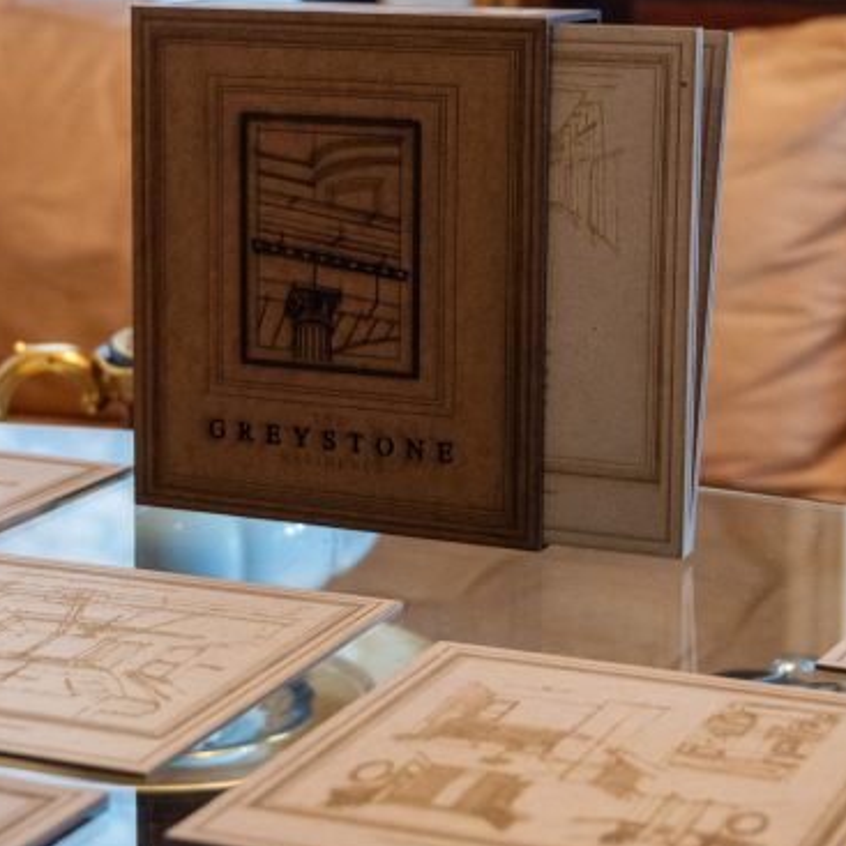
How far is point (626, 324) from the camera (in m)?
1.02
